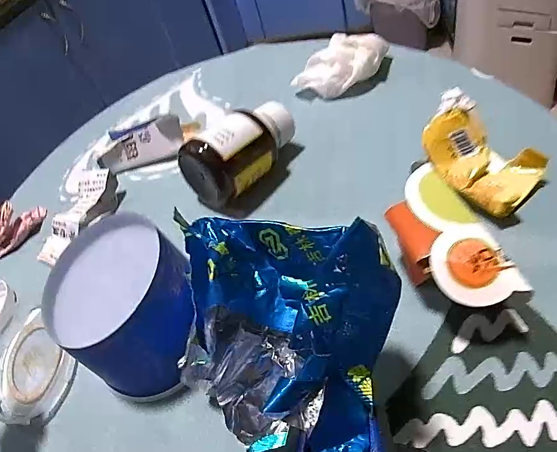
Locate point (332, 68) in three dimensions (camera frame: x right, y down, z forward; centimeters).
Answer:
(3.7, -12.3, 28.8)

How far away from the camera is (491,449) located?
12.3 centimetres

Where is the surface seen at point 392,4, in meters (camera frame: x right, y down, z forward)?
(0.381, -0.869, 1.303)

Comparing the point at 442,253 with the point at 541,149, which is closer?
the point at 442,253

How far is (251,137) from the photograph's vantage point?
223 millimetres

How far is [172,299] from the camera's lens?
0.157 m

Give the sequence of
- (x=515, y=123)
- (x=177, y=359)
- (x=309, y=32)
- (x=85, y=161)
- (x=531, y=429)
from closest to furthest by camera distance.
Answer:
(x=531, y=429)
(x=177, y=359)
(x=515, y=123)
(x=85, y=161)
(x=309, y=32)

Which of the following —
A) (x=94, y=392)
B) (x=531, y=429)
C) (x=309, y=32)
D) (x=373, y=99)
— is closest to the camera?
(x=531, y=429)

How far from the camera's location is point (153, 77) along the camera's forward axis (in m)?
1.013

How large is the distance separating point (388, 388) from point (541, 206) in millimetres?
137

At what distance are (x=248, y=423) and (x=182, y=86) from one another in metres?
0.344

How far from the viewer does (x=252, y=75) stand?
349mm

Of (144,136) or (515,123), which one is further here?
(144,136)

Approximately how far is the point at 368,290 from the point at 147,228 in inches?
4.66

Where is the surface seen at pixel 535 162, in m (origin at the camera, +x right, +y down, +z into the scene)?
(0.146, -0.045, 0.196)

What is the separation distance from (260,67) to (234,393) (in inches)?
12.56

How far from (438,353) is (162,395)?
13.2 centimetres

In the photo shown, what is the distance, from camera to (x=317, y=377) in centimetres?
9.8

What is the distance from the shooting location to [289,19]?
1.657 metres

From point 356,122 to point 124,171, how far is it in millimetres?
181

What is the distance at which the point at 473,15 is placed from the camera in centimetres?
95.6

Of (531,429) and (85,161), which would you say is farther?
(85,161)

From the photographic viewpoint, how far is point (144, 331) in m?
0.148
